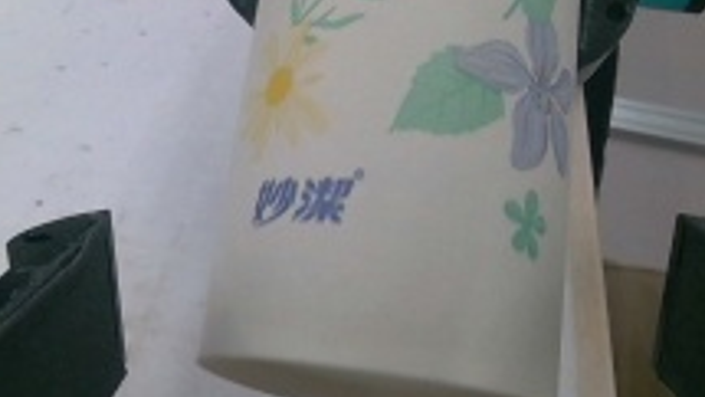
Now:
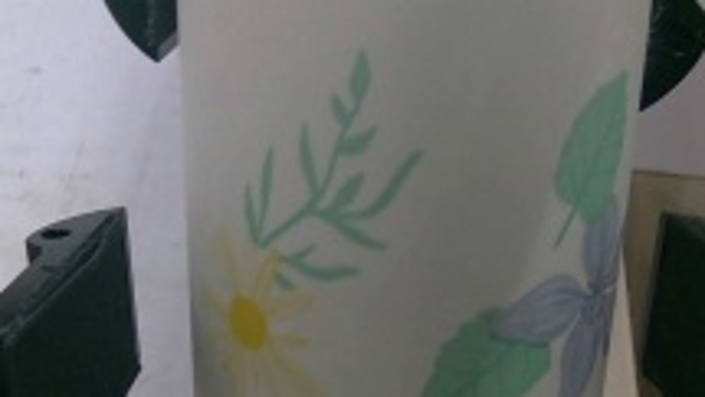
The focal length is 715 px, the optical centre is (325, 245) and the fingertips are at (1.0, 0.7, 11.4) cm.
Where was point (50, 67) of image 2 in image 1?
[99, 145]
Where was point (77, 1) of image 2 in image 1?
[126, 90]
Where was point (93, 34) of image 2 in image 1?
[140, 119]
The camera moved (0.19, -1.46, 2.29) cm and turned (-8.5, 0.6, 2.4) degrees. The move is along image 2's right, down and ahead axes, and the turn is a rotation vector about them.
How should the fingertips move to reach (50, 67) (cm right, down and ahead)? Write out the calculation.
Same point in image 1: (99, 145)
Lens distortion: small
Corrected for the turn = (99, 145) rotated by (8.5, -0.6, -2.4) degrees = (77, 43)
Disparity in x = 77 − 50 = 27 px
Pixels from centre = 77 − 325 = -248 px
Depth = (focal length × move right − pixels from centre × move ahead) / disparity = (715 × 0.19 − (-248) × 2.29) / 27 = (135.85 − (-567.92)) / 27 = 703.77 / 27 = 26.1 cm
Right of the camera = (x − centre x) × depth / focal length = (50 − 325) × 26.1 / 715 = -10.0 cm
Down from the camera = (y − centre y) × depth / focal length = (67 − 245) × 26.1 / 715 = -6.5 cm
Offset = (right, down, depth) − fingertips = (-10.0, -6.5, 26.1) − (1.0, 0.7, 11.4) = (-11.0, -7.2, 14.7) cm
Is that point where the fingertips would close? no
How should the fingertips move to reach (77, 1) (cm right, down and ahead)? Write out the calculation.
Same point in image 1: (126, 90)
Lens distortion: small
Corrected for the turn = (126, 90) rotated by (8.5, -0.6, -2.4) degrees = (100, -17)
Disparity in x = 100 − 77 = 23 px
Pixels from centre = 100 − 325 = -225 px
Depth = (focal length × move right − pixels from centre × move ahead) / disparity = (715 × 0.19 − (-225) × 2.29) / 23 = (135.85 − (-515.25)) / 23 = 651.1 / 23 = 28.3 cm
Right of the camera = (x − centre x) × depth / focal length = (77 − 325) × 28.3 / 715 = -9.8 cm
Down from the camera = (y − centre y) × depth / focal length = (1 − 245) × 28.3 / 715 = -9.7 cm
Offset = (right, down, depth) − fingertips = (-9.8, -9.7, 28.3) − (1.0, 0.7, 11.4) = (-10.8, -10.4, 16.9) cm
Is that point where the fingertips would close? no
